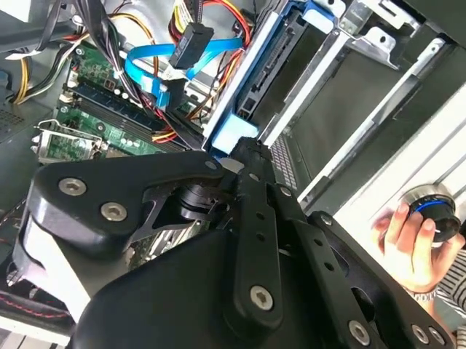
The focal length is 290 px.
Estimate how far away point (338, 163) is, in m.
0.186
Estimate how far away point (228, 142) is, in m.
0.193
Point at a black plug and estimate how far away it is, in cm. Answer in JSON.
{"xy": [193, 40], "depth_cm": 13.8}
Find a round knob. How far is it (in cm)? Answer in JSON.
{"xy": [437, 211], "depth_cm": 37.0}
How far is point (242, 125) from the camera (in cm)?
18.6
